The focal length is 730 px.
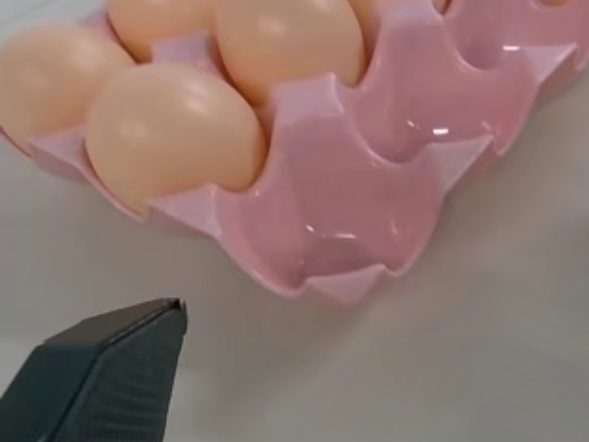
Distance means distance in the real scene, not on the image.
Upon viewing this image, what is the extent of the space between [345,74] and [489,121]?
0.04 m

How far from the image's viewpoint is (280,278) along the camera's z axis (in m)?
0.17

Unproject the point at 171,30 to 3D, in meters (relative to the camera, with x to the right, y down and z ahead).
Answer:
(-0.032, -0.050, 0.202)

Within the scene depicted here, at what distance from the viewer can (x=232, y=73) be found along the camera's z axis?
191 millimetres

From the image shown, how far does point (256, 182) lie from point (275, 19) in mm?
42

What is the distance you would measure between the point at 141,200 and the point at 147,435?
83 millimetres

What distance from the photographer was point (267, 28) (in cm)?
18.2

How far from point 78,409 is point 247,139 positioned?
0.11 m

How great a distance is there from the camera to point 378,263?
0.17 metres

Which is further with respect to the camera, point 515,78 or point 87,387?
point 515,78

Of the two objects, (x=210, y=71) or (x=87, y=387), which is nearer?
(x=87, y=387)

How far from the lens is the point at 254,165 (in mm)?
172

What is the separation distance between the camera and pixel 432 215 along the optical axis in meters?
0.17

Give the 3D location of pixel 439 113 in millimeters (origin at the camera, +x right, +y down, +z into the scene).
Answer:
(38, -28, 192)

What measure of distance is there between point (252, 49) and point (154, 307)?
0.10m

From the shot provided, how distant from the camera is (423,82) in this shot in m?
0.19

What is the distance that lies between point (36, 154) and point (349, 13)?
3.32 inches

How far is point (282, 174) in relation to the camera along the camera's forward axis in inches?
6.72

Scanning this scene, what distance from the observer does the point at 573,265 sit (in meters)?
0.18

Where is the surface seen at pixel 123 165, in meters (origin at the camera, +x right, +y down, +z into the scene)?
(-0.036, -0.012, 0.162)
